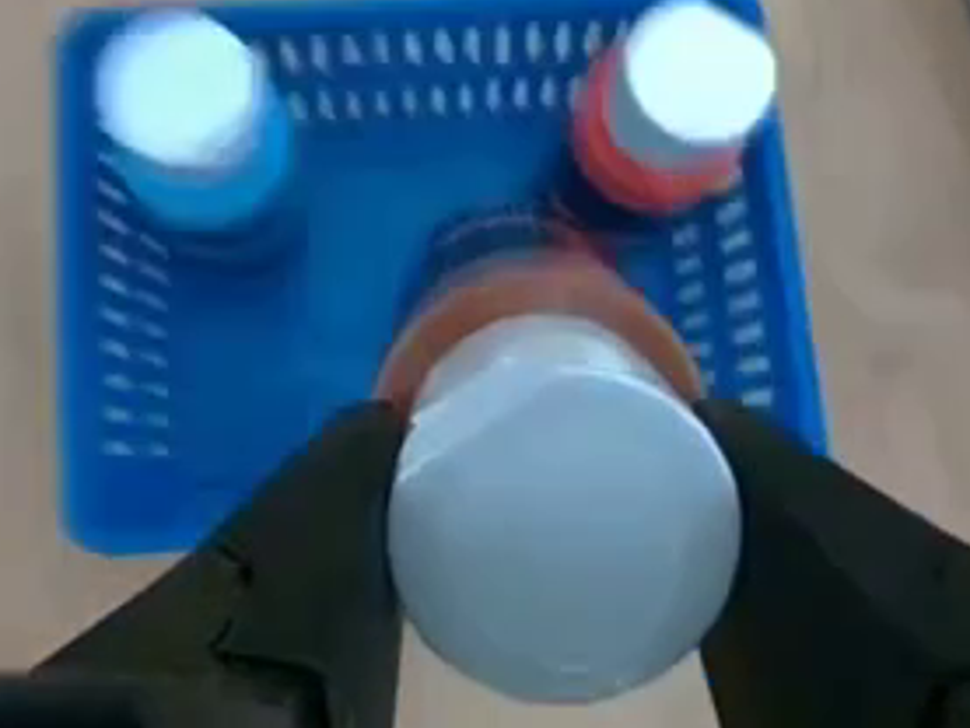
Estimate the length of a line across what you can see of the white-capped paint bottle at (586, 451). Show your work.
Physical size ≈ 2.3 cm
Endpoints: (399, 465), (717, 442)
Size in the image = √((717 − 399)² + (465 − 442)²) = 319 px
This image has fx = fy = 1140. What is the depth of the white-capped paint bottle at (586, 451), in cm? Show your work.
Depth = focal length × physical size / size in the image = 1140 × 2.3 / 319 = 8.2 cm
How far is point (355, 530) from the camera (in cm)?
7.7
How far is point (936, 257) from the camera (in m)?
0.300
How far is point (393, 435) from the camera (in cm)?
9.6
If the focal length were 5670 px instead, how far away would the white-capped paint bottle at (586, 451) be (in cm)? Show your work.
Depth = focal length × physical size / size in the image = 5670 × 2.3 / 319 = 40.9 cm
